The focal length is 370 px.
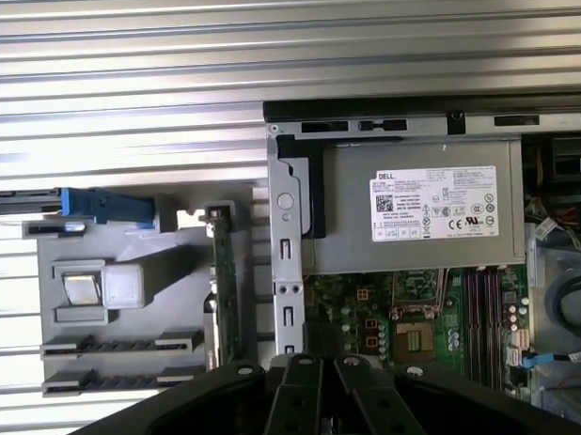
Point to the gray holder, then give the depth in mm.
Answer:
[125,322], 375 mm

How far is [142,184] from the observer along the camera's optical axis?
0.379 meters

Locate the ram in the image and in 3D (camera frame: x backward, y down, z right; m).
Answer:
[220, 281], at (-0.305, 0.052, -0.057)

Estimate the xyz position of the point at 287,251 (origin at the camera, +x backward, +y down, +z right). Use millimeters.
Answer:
(-209, 19, -2)

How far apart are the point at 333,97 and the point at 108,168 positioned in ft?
0.790

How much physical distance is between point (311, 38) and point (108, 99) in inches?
8.53

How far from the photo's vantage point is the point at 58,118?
0.381 metres

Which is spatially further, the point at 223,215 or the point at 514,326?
the point at 514,326

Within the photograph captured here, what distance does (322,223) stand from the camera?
0.694 ft

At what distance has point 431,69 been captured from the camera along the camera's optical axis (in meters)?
0.378

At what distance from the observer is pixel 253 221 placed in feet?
1.247

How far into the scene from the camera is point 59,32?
380 mm

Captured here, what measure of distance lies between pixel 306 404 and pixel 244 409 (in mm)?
25

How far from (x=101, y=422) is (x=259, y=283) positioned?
0.989ft

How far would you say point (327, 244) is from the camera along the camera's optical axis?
223mm

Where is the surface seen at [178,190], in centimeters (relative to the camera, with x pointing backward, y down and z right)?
(-37.8, -2.8, -11.4)

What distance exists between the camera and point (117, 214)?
0.895 feet

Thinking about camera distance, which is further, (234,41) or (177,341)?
(234,41)
